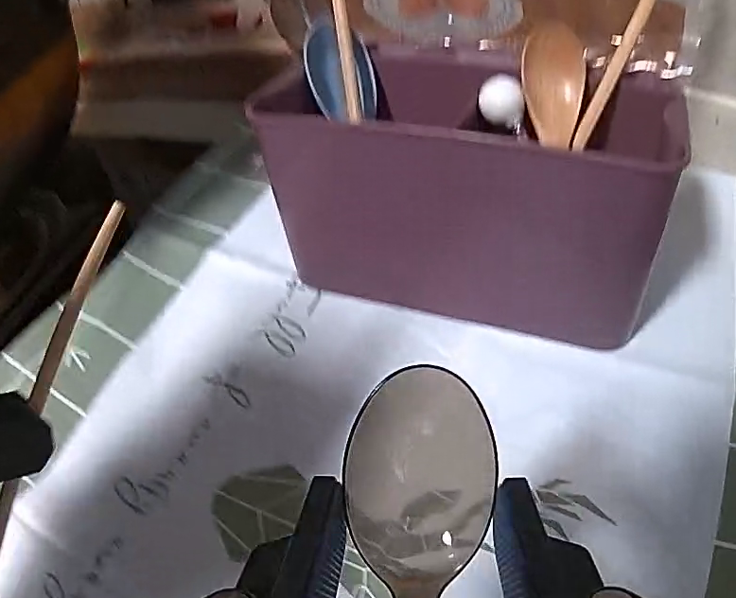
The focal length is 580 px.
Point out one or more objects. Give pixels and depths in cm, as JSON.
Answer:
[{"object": "white cloth", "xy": [574, 421], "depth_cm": 24.1}, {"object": "caddy", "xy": [470, 232], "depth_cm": 24.7}, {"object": "blue spoon", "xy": [328, 71], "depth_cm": 28.0}, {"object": "wooden spoon", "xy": [555, 80], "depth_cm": 24.5}, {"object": "translucent grey spoon", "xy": [420, 449], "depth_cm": 12.3}]

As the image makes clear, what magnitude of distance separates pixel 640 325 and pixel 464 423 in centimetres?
18.7

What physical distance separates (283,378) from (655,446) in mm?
177

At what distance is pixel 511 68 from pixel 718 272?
16.3cm

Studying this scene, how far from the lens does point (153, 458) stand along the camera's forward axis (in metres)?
0.26

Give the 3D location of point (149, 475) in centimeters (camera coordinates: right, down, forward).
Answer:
(-10.5, 8.1, 25.3)

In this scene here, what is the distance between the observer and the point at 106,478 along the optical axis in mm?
253

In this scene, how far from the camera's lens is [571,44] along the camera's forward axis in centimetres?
23.9

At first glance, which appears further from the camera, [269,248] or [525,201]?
[269,248]

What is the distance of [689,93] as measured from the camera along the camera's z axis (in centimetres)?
32.7

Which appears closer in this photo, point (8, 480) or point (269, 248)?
point (8, 480)

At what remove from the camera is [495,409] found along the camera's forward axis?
9.96 inches

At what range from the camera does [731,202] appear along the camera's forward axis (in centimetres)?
32.5

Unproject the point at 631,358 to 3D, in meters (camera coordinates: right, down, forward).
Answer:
(0.127, 0.027, 0.260)

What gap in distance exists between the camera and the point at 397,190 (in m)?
0.25

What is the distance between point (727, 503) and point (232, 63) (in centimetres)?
49.2

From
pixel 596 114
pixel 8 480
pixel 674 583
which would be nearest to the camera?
pixel 8 480

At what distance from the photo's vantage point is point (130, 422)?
0.901 ft
